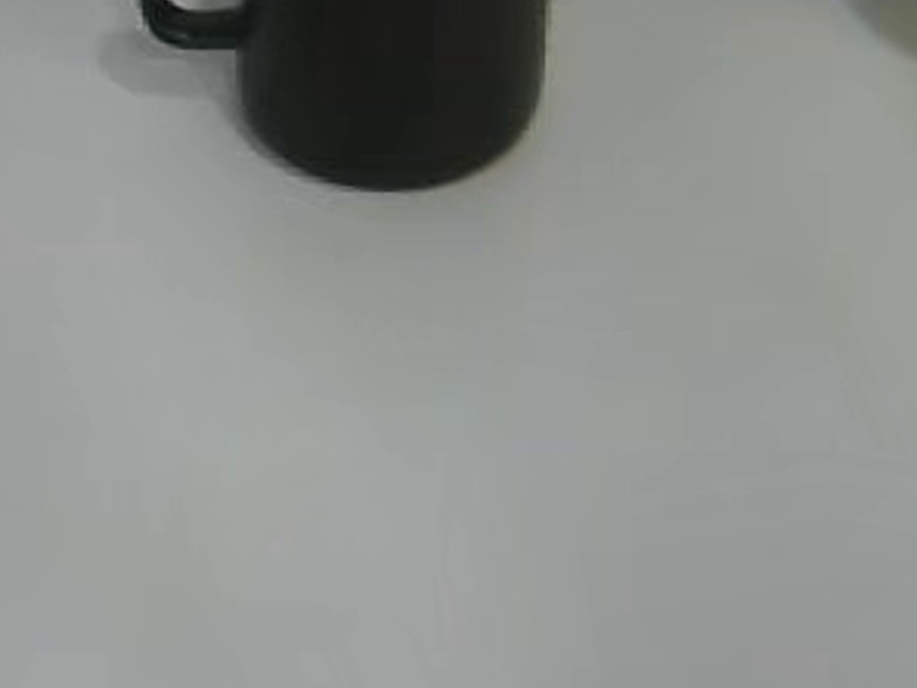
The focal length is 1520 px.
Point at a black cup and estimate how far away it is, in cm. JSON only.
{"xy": [391, 20], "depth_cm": 39.3}
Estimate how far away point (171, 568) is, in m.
0.35
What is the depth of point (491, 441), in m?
0.38
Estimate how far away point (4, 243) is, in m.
0.43
